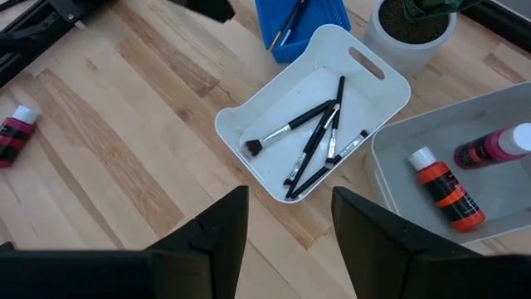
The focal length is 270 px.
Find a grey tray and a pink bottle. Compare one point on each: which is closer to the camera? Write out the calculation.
Grey tray: at (514, 195), depth ≈ 32.2 cm
Pink bottle: at (489, 149), depth ≈ 27.6 cm
Depths: 27.6 < 32.2
Closer: pink bottle
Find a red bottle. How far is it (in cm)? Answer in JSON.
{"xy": [444, 189], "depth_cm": 30.6}
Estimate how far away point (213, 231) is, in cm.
6.7
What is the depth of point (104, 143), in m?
0.416
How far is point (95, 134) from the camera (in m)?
0.422
